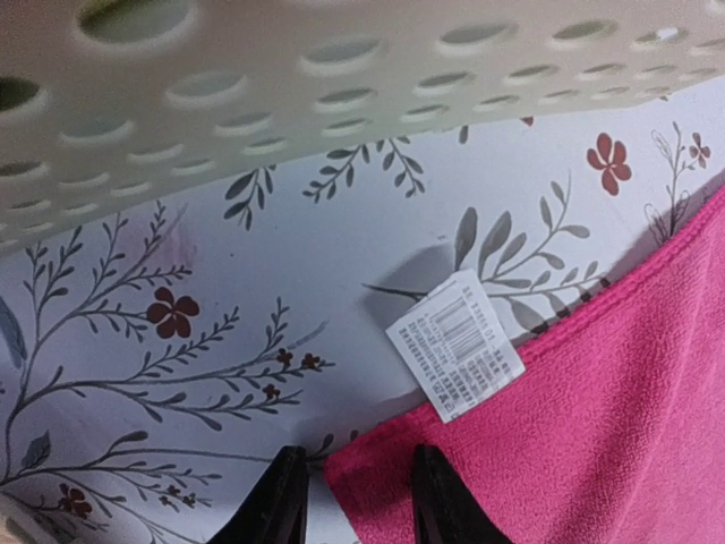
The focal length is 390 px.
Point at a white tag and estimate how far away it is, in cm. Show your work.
Location: (455, 360)
Edge pixels: (412, 373), (498, 318)
Apparent size = sqrt((498 - 412)^2 + (373 - 318)^2) = 102 px
Real size ≈ 2.6 cm
Depth = focal length * real size / apparent size = 390 * 2.6 / 102 = 9.9 cm
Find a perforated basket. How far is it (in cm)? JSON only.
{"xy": [340, 91], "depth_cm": 4.7}
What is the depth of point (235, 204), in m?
0.09
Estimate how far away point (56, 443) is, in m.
0.09
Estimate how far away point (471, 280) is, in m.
0.09
